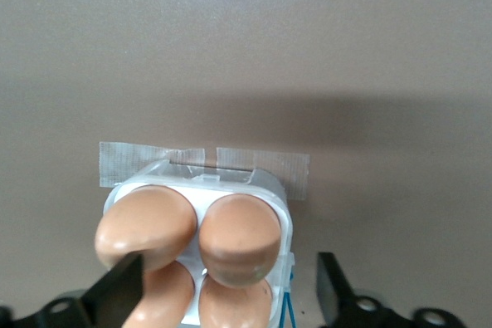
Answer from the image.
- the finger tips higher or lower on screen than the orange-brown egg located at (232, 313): higher
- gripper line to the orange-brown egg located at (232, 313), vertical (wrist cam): down by 3 cm
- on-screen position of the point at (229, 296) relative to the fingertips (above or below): below
